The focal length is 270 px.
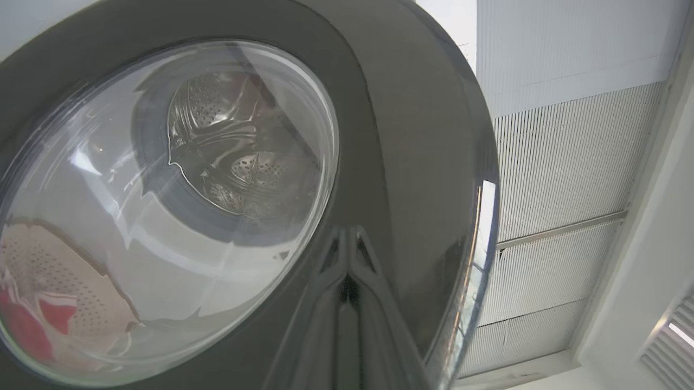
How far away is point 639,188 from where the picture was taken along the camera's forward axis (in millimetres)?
1672

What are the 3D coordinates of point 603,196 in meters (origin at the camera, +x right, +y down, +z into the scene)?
(1.709, -0.075, 1.693)

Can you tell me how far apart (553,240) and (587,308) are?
0.988 metres

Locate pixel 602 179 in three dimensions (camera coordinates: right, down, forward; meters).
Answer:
(1.639, -0.181, 1.631)

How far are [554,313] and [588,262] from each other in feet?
1.867

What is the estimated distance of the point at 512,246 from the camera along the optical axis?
1879 millimetres

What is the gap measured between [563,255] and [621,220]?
46.3 cm

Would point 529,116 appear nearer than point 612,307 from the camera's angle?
Yes

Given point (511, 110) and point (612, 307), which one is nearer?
point (511, 110)

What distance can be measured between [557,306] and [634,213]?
3.160ft

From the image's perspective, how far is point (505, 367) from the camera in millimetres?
2567

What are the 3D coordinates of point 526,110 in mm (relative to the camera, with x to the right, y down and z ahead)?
(966, -528, 1399)

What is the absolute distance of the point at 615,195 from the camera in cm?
169.6

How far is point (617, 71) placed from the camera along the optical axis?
4.347 ft

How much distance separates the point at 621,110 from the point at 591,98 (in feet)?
0.790

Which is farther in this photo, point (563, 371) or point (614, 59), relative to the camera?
point (563, 371)

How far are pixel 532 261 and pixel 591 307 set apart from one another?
91.2cm

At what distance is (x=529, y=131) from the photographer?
145.4cm

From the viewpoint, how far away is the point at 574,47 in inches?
49.58

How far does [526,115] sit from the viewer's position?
55.50 inches

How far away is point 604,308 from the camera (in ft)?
7.020
